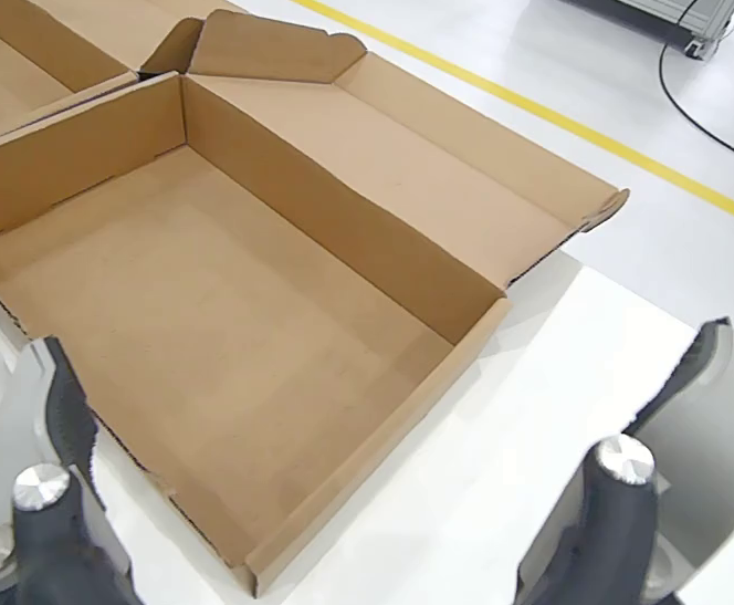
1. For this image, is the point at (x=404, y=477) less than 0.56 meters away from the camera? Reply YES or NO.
YES.
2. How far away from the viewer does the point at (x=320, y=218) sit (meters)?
0.410 meters.
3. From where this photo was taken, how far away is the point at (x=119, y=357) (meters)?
0.335 meters.
